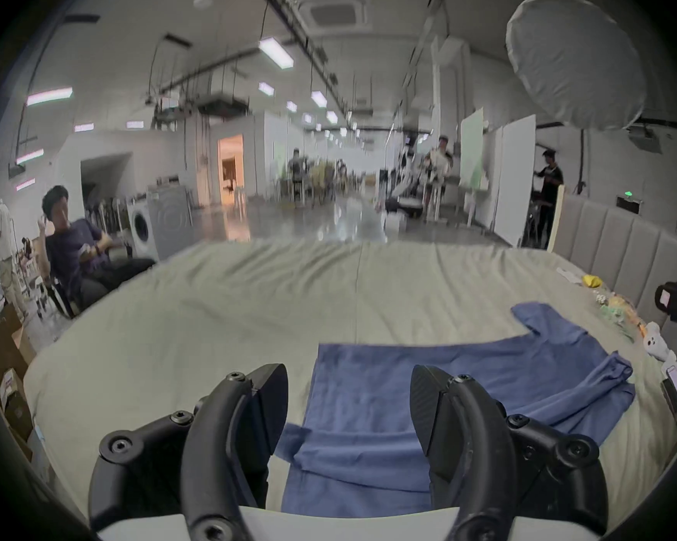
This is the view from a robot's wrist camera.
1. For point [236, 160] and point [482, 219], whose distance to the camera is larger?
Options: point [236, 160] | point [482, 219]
point [236, 160]
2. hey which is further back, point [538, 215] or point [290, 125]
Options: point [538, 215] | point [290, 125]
point [290, 125]
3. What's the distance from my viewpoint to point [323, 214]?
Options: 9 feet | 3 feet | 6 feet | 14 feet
14 feet
